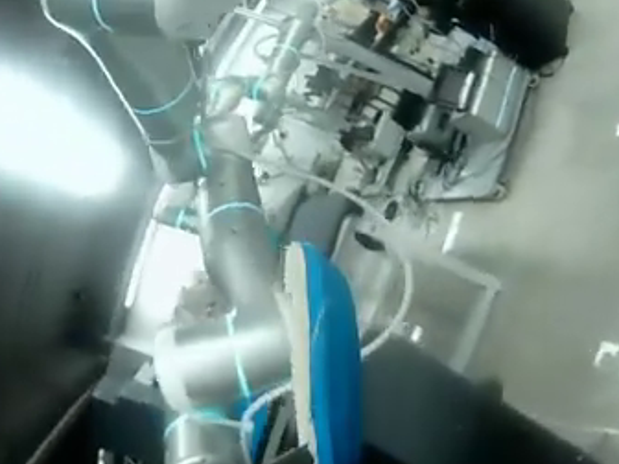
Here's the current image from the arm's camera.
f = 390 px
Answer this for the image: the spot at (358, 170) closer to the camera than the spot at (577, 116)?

nope

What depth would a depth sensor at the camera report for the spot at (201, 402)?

0.39 meters

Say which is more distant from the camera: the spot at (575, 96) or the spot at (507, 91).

the spot at (507, 91)

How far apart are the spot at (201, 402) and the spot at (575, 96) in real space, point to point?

1.75 meters

